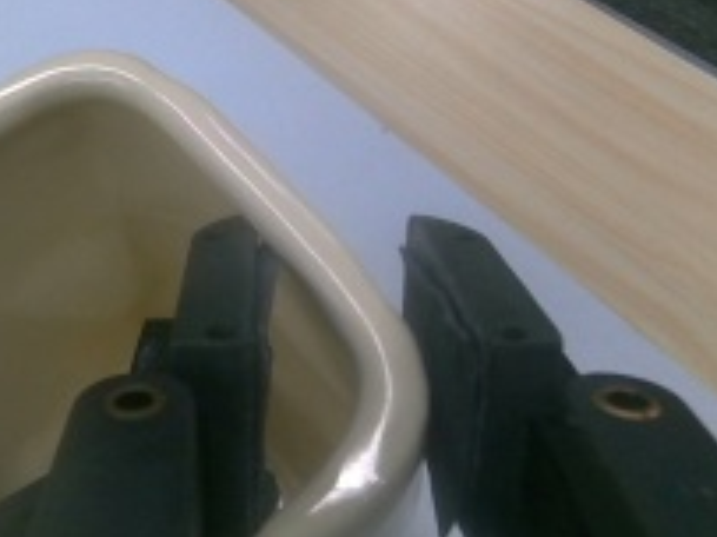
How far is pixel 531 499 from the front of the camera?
0.256 feet

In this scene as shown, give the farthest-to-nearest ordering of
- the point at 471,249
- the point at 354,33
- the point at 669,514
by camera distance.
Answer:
the point at 354,33, the point at 471,249, the point at 669,514

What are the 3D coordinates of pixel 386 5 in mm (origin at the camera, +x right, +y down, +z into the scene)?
(10, -99, 288)

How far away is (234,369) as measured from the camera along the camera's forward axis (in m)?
0.074

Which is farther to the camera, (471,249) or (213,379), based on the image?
(471,249)

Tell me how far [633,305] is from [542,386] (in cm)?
16.8

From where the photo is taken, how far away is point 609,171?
0.837 feet

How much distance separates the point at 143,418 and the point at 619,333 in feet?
0.534

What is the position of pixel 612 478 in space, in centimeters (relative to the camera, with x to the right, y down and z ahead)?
(2.0, 1.7, 6.4)

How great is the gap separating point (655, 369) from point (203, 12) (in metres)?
0.177

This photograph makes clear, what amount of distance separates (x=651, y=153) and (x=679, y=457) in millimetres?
208

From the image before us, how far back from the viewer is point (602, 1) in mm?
1151

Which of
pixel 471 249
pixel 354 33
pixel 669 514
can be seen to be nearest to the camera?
pixel 669 514

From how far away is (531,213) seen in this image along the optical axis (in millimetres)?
248

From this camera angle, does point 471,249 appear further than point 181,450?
Yes

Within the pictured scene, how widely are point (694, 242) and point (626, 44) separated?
0.080 m

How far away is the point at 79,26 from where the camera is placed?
0.831ft

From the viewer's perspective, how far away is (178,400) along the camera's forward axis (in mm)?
69

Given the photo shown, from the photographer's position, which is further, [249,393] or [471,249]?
[471,249]

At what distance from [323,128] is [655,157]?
108 mm

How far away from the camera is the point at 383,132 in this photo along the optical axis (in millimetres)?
234

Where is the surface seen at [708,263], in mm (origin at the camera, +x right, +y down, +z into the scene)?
(102, -2, 240)

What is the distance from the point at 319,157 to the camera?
9.02 inches
